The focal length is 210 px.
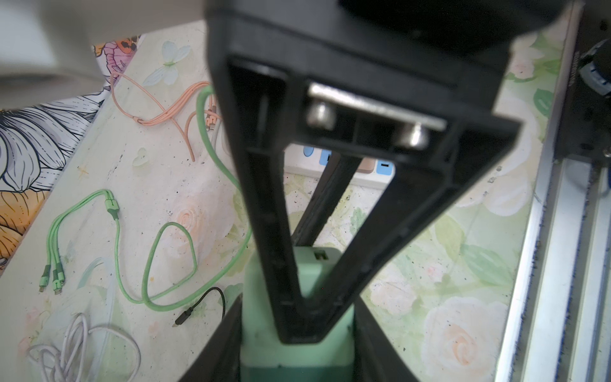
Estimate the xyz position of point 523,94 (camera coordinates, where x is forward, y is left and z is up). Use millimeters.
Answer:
(251, -265, 97)

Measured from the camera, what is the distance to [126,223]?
0.348m

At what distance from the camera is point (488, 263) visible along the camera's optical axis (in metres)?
0.217

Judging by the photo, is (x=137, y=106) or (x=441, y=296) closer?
(x=441, y=296)

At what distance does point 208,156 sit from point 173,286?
7.13 inches

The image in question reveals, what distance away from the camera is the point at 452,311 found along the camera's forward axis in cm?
21.3

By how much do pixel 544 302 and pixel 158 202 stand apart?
480 mm

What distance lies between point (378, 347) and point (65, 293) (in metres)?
0.496

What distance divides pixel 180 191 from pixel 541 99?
483 millimetres

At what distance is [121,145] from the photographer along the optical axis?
0.401 meters

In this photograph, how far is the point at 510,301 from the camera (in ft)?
0.674

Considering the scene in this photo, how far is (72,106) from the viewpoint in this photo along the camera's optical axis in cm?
43.8

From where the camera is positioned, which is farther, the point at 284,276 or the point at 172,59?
the point at 172,59

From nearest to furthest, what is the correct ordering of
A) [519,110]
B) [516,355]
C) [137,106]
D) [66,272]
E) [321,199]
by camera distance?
[321,199] < [516,355] < [519,110] < [66,272] < [137,106]

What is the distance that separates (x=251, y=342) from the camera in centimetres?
7.2

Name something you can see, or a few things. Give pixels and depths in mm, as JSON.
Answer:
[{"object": "plug", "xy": [314, 264], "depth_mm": 76}]

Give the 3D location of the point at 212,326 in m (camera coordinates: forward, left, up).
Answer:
(0.269, 0.107, -0.167)

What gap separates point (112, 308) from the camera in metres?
0.312
